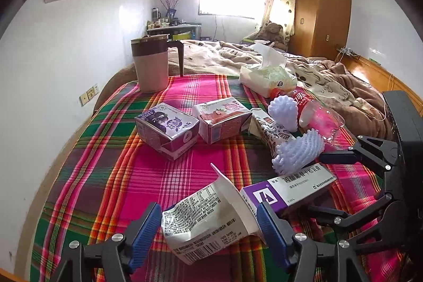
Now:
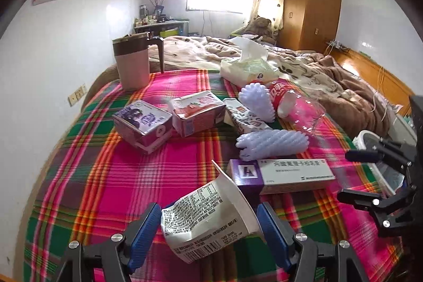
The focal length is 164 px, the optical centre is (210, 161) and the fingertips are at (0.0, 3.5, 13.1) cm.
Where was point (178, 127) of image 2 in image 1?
[204, 133]
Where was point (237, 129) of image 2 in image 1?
[265, 140]
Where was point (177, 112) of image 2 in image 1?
[203, 118]
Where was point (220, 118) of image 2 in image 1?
[245, 126]
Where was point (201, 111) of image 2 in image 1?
[227, 118]
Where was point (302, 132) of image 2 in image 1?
[322, 142]
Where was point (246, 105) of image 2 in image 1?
[274, 117]
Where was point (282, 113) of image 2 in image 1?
[302, 122]
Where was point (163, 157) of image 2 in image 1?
[189, 164]
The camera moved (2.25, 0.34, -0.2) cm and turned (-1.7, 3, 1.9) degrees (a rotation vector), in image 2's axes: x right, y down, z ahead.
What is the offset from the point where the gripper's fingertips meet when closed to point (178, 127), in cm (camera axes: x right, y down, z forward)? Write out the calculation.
Match in image 1: (204, 133)
Lens distortion: too large to triangulate
Depth by eye ≈ 21.0 cm
Right of the camera ≈ -4.3 cm
Down from the camera ≈ -4.5 cm
Offset = (right, down, depth) − fingertips = (-4.3, -4.5, 21.0) − (0.0, 3.5, 13.1) = (-4.3, -8.0, 7.9) cm
Would closing now pinch that exact spot? no
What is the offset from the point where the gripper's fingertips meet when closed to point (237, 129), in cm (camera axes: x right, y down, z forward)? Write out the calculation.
Match in image 1: (265, 140)
Lens distortion: too large to triangulate
Depth by eye ≈ 21.8 cm
Right of the camera = (x − centre x) × depth ÷ focal length = (237 − 210) × 21.8 ÷ 164 = 3.6 cm
Down from the camera = (y − centre y) × depth ÷ focal length = (129 − 161) × 21.8 ÷ 164 = -4.3 cm
Offset = (right, down, depth) − fingertips = (3.6, -4.3, 21.8) − (0.0, 3.5, 13.1) = (3.6, -7.8, 8.7) cm
Would closing now pinch that exact spot? no
